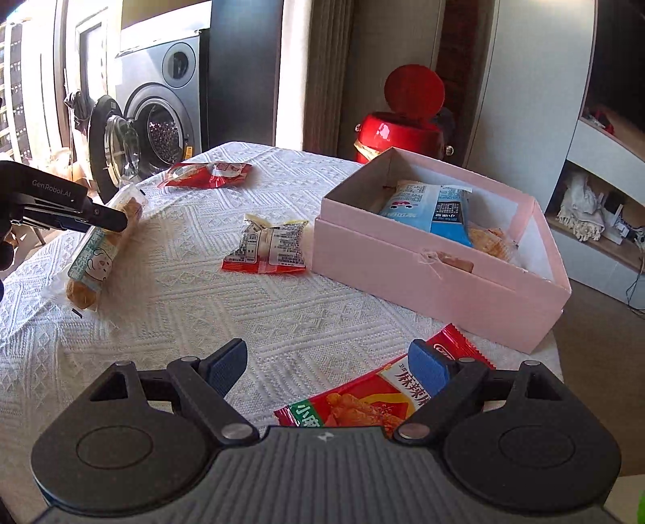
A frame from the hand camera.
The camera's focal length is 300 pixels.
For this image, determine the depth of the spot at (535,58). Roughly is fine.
73 centimeters.
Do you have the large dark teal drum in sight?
No.
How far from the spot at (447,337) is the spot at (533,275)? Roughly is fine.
8 centimeters.
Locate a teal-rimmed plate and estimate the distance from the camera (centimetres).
I can't answer that: there isn't a teal-rimmed plate in the photo.
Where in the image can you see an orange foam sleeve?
I can't find the orange foam sleeve in this picture.
